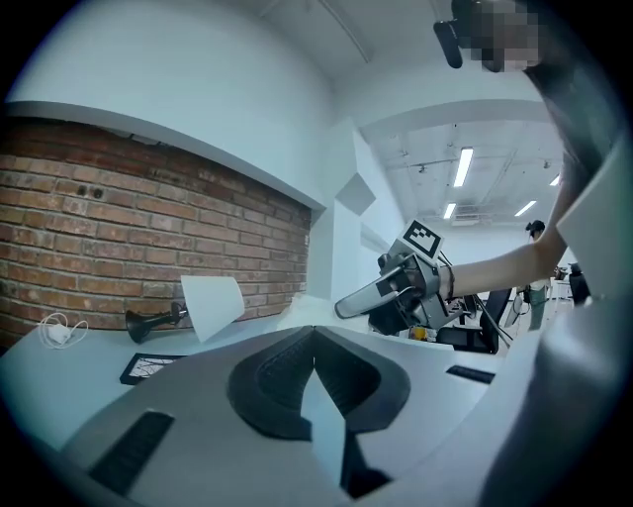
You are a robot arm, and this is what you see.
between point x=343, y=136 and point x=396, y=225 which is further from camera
Point x=396, y=225
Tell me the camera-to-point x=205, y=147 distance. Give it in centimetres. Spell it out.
Forty centimetres
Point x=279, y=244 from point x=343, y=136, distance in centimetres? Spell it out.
Ninety-one centimetres
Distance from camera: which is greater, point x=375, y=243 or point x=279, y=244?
Point x=375, y=243
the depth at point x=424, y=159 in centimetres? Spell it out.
Two hundred thirty-three centimetres
